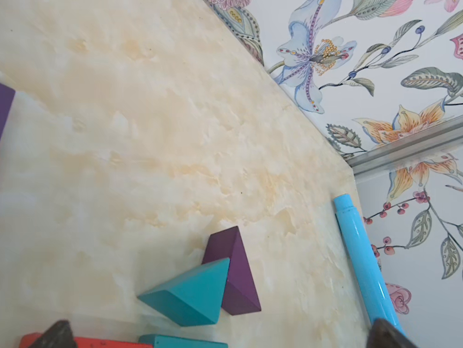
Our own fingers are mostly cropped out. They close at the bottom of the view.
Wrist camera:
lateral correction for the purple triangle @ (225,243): 0.2 cm right
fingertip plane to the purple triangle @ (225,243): 11.5 cm
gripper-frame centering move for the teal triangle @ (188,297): 1.9 cm left, 5.2 cm down
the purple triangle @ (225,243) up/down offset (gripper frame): 6.4 cm down
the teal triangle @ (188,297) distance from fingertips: 8.2 cm
